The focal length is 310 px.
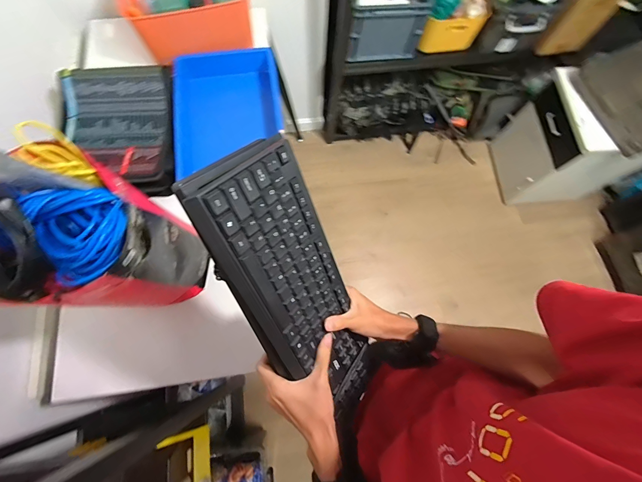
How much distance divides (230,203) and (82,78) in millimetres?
909

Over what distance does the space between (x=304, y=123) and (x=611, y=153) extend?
4.338 feet

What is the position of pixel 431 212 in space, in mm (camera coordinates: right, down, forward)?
(632, -165, 1759)

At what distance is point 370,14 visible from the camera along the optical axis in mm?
1079

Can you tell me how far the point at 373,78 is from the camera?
1.494 metres

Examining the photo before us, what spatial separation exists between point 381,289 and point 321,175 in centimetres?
70.4

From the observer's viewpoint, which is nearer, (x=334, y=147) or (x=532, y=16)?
(x=532, y=16)

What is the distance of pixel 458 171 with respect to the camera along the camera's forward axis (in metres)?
1.772

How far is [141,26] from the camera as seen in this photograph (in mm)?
833

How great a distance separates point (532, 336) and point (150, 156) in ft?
3.090

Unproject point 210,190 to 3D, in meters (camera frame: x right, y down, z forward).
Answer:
(-0.102, -0.047, 0.285)

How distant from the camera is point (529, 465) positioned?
0.228m

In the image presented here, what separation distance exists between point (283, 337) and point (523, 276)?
5.750ft

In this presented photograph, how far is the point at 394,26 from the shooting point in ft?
3.703

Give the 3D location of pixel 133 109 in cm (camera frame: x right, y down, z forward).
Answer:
(-53.8, -37.8, 88.5)

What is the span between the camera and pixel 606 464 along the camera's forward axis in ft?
0.610

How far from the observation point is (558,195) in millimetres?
1458

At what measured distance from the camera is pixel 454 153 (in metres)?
1.772

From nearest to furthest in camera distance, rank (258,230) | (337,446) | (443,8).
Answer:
(258,230)
(337,446)
(443,8)

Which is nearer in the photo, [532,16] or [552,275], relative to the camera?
[532,16]

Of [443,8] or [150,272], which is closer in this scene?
[150,272]

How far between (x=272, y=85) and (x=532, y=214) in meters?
1.540

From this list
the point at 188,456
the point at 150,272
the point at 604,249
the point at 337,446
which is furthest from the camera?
the point at 604,249
